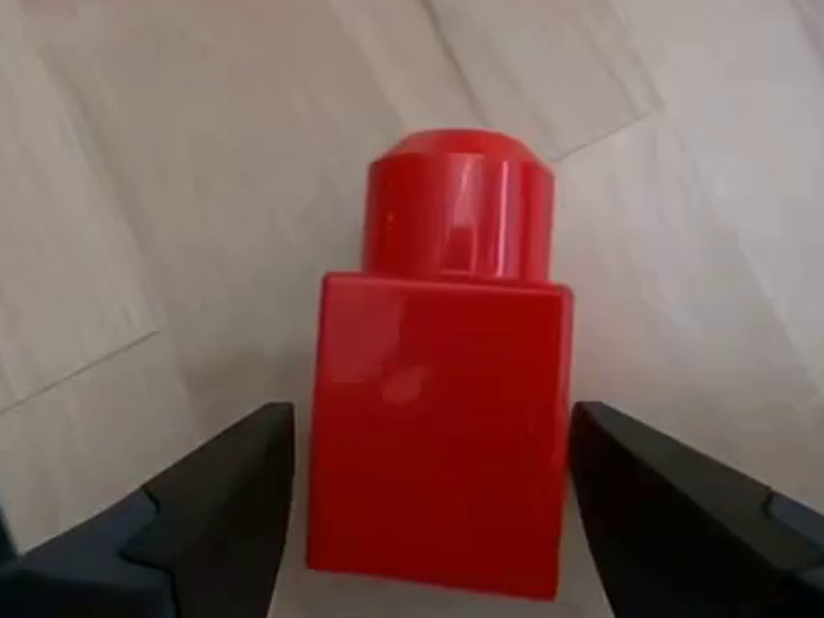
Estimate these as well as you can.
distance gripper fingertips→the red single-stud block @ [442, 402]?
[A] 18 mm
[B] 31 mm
[B] 31 mm
